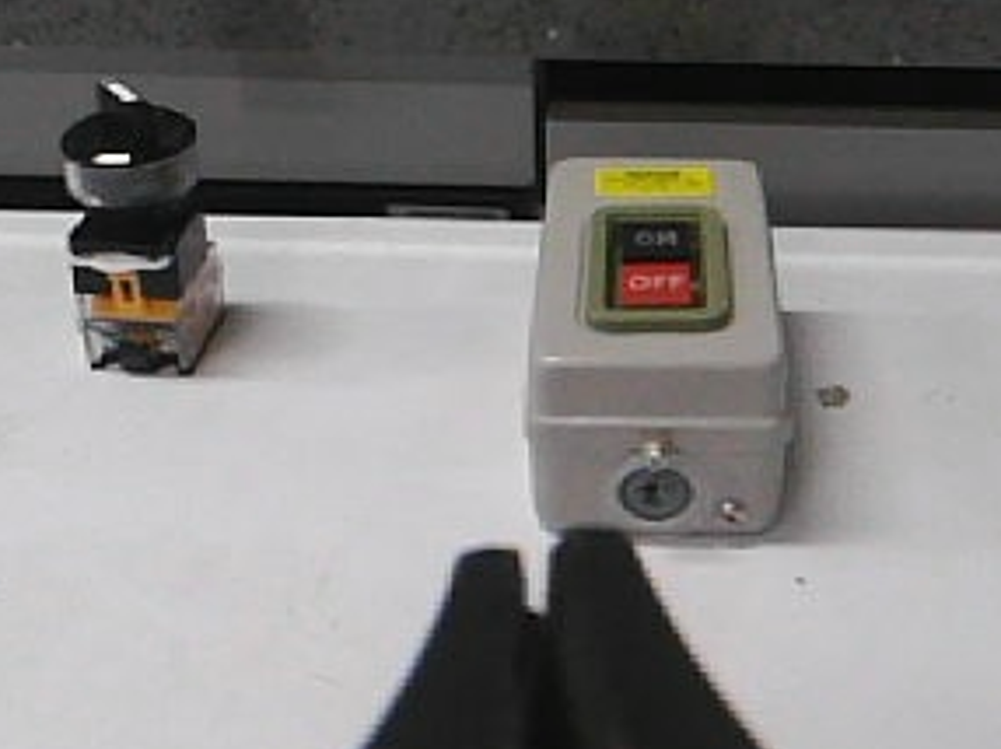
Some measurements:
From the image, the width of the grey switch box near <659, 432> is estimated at 2.2 inches.
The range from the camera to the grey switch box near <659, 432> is 15.1 inches.
